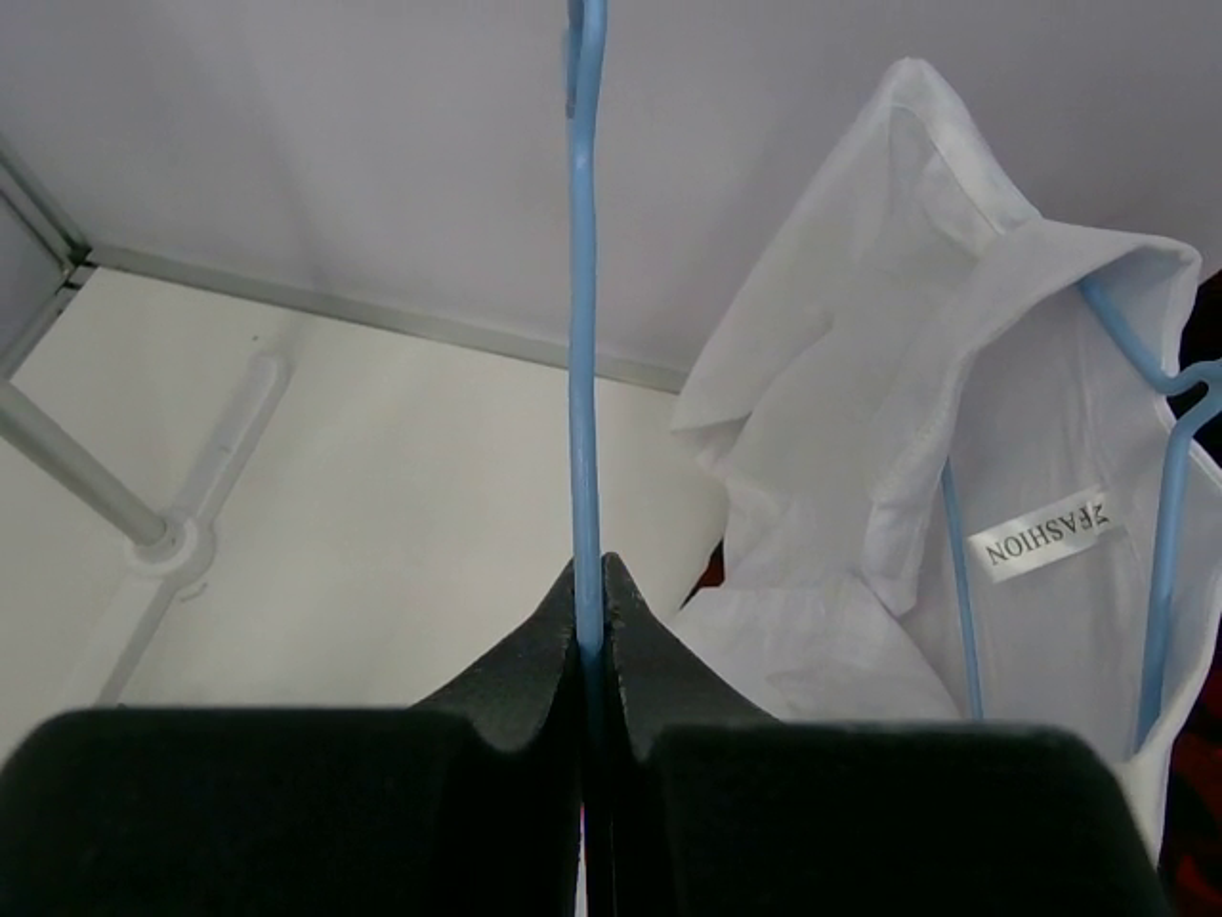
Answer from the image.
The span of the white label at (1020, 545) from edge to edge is 1.5cm.
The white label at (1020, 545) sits 21.4cm from the camera.
